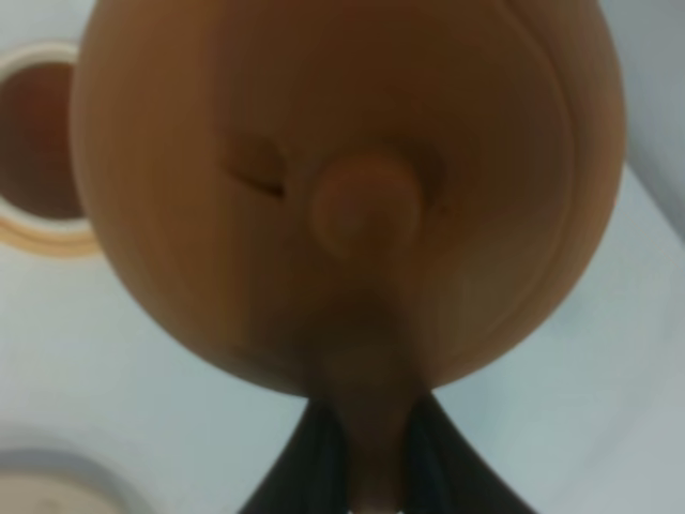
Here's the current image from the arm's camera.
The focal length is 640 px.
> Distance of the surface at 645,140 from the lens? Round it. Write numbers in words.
thirty-seven centimetres
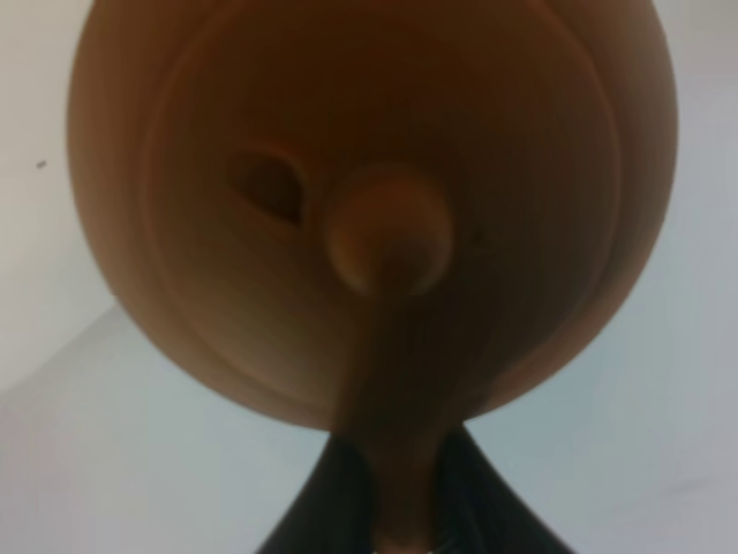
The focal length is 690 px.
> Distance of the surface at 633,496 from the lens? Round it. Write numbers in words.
twenty-nine centimetres
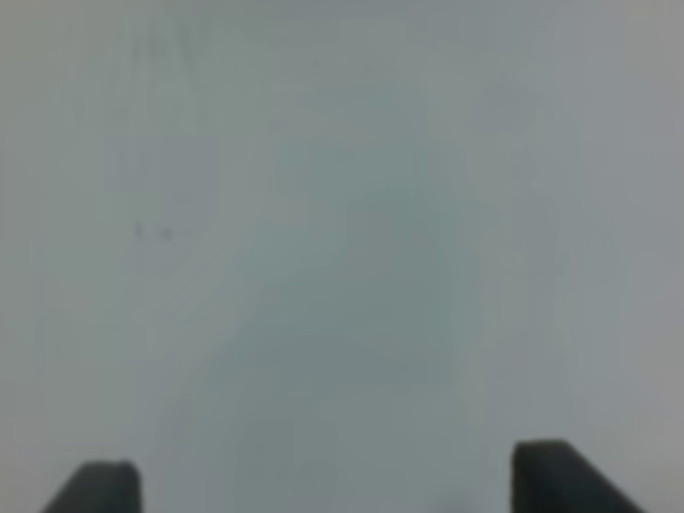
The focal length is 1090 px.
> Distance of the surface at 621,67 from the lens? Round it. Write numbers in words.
forty-one centimetres
